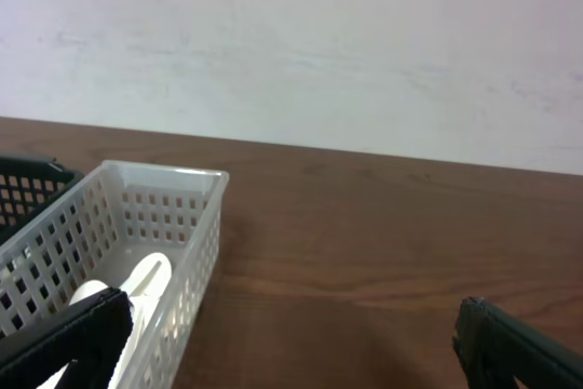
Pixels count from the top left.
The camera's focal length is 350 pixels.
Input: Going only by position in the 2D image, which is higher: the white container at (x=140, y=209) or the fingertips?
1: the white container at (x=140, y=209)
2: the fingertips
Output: 1
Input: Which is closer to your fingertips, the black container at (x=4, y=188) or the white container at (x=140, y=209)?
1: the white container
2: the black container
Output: 1
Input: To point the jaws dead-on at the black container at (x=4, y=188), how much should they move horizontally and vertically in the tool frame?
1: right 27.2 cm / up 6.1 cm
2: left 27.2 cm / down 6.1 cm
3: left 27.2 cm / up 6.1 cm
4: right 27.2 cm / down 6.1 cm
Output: 2
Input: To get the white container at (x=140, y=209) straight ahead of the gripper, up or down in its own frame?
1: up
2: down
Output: 2
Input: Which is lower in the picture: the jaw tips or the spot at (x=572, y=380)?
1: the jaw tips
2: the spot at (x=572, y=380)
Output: 2
